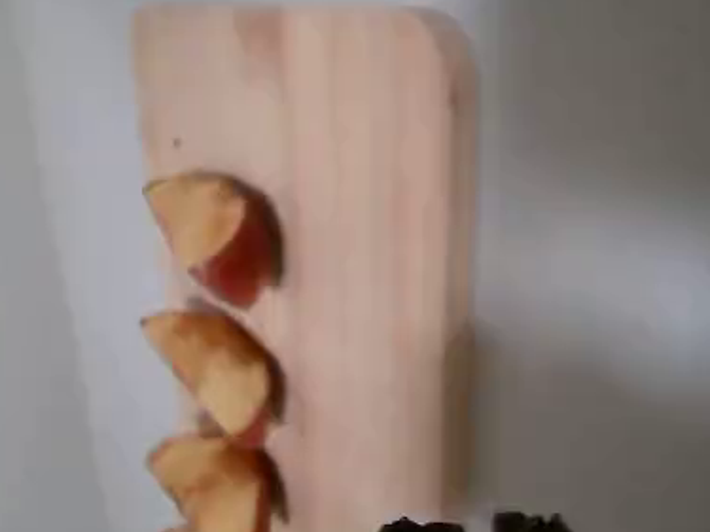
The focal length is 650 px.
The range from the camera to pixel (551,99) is 9.3 centimetres.
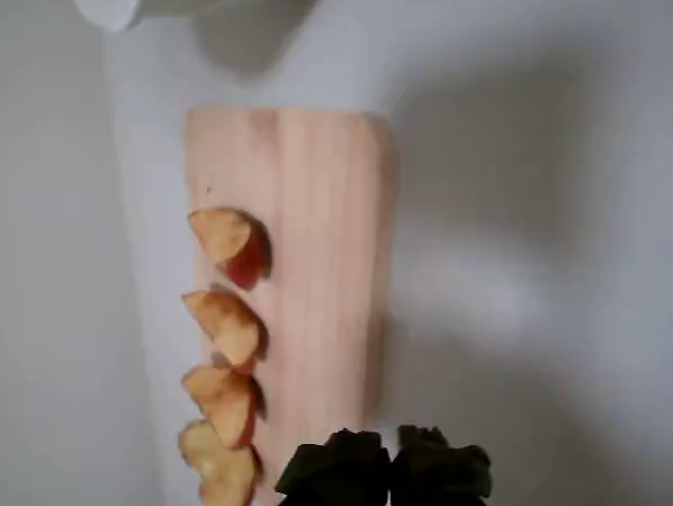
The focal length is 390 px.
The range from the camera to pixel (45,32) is 23.5 centimetres.
